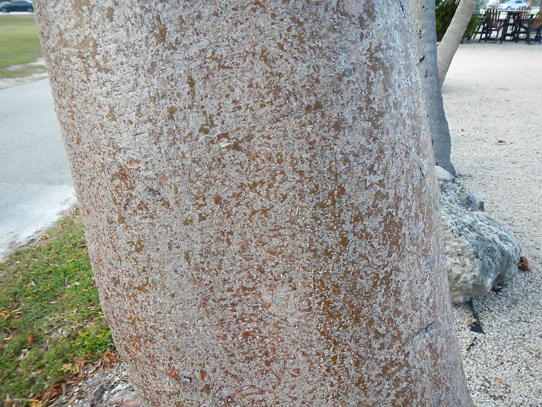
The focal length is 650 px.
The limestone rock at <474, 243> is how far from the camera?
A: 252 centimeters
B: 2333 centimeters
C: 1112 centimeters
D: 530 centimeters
A
